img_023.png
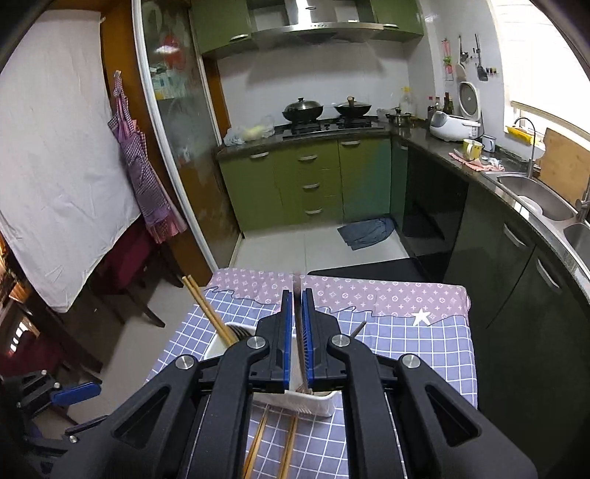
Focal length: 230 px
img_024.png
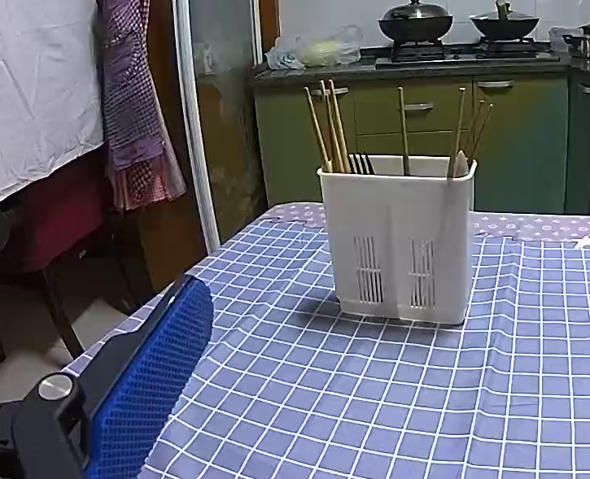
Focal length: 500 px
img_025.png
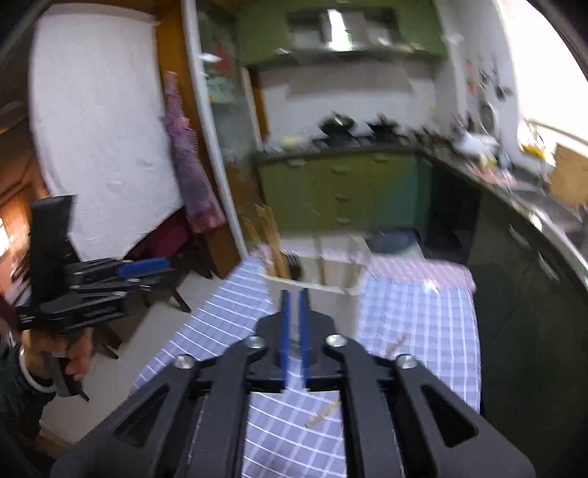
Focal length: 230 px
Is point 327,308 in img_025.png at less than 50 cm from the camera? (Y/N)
Y

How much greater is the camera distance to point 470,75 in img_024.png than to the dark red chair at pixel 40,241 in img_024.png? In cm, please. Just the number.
36.6

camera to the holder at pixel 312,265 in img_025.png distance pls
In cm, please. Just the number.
34.2

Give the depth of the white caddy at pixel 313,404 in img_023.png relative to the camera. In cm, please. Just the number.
18.9

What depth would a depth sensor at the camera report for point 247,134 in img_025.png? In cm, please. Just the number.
164.2

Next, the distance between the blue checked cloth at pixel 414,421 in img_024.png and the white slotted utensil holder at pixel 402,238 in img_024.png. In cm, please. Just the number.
17.2

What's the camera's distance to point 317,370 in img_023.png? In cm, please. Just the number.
7.1

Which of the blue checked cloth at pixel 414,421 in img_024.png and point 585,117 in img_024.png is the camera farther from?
point 585,117 in img_024.png

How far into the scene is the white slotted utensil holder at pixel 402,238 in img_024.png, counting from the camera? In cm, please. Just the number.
46.2

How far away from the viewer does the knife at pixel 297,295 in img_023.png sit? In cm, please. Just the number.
11.5

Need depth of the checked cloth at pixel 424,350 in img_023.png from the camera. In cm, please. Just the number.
31.5

